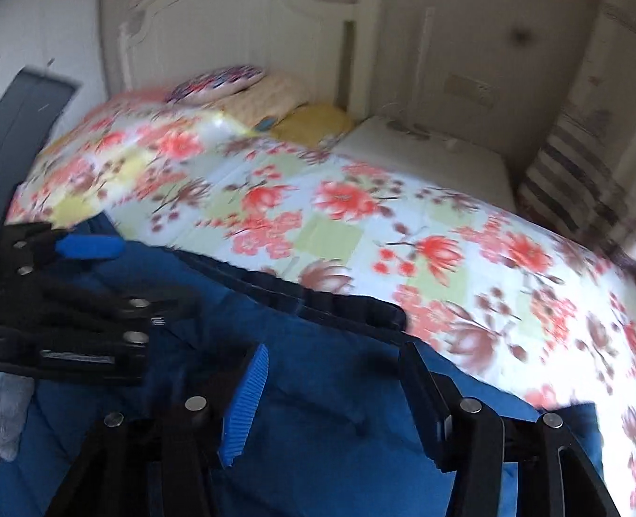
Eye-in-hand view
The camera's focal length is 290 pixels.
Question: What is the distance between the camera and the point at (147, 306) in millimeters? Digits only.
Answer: 107

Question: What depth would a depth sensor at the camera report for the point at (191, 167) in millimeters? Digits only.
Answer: 381

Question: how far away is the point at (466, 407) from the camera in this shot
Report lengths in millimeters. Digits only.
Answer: 64

